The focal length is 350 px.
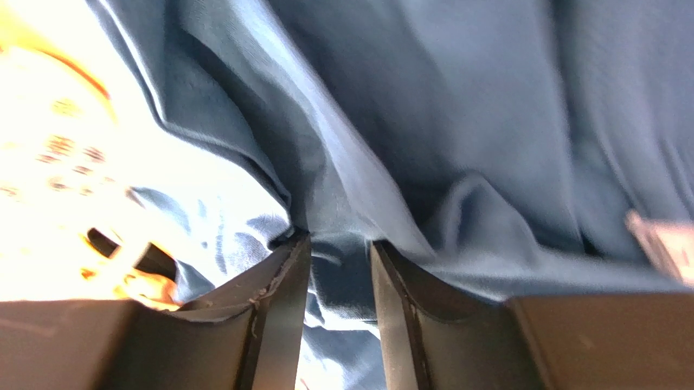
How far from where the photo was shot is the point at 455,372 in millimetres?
50

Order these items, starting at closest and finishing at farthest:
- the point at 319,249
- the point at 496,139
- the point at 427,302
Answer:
the point at 427,302, the point at 496,139, the point at 319,249

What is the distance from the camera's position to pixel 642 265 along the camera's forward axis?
0.360 feet

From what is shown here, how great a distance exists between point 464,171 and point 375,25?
0.178 feet

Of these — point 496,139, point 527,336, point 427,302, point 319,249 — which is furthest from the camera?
point 319,249

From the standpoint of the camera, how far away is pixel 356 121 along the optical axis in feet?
0.39

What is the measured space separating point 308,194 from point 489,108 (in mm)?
70

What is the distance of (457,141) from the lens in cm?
11.3

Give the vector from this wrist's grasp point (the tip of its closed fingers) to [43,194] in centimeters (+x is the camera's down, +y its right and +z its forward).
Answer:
(-1.7, -14.9, 2.3)

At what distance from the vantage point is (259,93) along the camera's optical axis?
12.3 cm

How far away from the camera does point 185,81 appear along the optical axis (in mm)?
119

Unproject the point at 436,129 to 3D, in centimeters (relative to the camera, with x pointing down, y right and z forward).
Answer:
(-2.1, 3.0, 11.3)

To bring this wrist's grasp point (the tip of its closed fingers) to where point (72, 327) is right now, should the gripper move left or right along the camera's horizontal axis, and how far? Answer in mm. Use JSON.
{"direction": "left", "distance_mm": 25}

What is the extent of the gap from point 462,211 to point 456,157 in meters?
0.02

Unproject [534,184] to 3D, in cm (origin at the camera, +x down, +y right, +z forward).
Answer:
(-0.3, 6.1, 11.1)

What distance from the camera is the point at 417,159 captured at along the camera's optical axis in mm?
120

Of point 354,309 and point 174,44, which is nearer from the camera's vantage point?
point 174,44

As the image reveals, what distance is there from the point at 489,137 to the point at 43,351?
4.39 inches

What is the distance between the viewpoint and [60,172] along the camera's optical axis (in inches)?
6.81

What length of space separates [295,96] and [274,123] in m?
0.01

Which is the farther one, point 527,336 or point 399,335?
point 399,335

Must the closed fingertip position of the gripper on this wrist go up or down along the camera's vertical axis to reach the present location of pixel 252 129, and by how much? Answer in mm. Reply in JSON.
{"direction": "up", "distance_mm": 41}

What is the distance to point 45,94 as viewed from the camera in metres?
0.17

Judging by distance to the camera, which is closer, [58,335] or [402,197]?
[58,335]

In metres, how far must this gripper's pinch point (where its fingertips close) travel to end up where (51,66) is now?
0.17

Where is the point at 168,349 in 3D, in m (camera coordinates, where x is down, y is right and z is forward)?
(0.018, -0.020, 0.040)
